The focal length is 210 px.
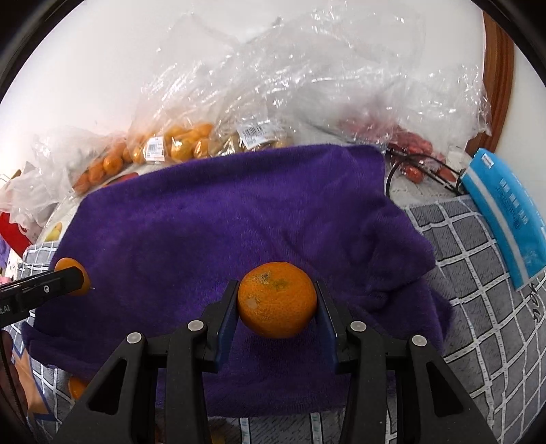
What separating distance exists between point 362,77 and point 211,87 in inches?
7.84

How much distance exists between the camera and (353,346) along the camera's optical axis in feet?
0.227

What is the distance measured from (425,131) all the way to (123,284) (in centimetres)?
41.0

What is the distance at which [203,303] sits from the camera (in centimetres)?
13.5

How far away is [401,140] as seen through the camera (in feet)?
0.707

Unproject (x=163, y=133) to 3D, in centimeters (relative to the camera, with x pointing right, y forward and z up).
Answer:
(-16.7, 25.3, 14.7)

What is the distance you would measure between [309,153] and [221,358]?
0.187 metres

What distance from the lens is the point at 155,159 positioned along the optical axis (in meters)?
0.263

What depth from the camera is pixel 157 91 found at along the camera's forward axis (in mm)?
222

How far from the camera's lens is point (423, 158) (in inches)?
8.11

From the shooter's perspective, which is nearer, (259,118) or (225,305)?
(225,305)

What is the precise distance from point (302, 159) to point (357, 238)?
0.320 ft

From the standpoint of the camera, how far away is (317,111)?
199mm

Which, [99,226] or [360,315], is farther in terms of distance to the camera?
[99,226]

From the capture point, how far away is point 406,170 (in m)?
0.209

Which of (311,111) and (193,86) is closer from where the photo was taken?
(311,111)

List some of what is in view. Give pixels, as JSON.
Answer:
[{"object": "grey checked cloth", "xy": [478, 273]}, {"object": "black cable", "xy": [420, 167]}, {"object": "blue tissue pack", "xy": [505, 212]}]

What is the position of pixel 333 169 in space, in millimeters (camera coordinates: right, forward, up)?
(53, 185, 58)
